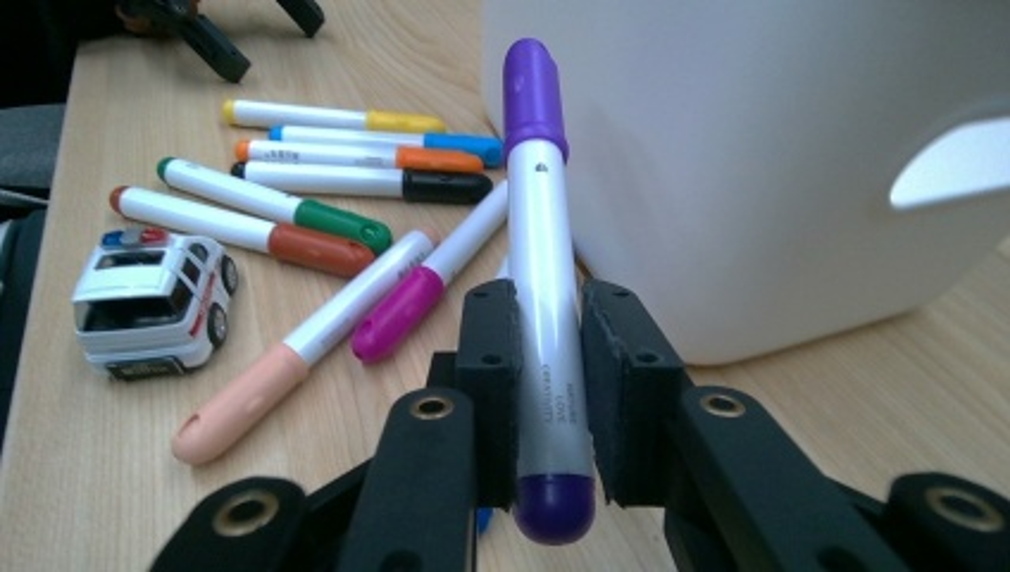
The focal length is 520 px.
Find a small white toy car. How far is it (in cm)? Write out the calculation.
Position in the image: (156, 289)
Edges: (139, 377), (165, 232)
Span in the image = sqrt((165 - 139)**2 + (377 - 232)**2) = 147 px
Actual span ~ 5.3 cm
Depth = focal length * actual span / span in the image = 520 * 5.3 / 147 = 18.7 cm
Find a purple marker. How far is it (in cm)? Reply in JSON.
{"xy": [556, 499], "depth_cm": 8.2}
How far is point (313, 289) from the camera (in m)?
0.23
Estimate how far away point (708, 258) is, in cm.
16.5
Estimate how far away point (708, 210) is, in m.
0.16
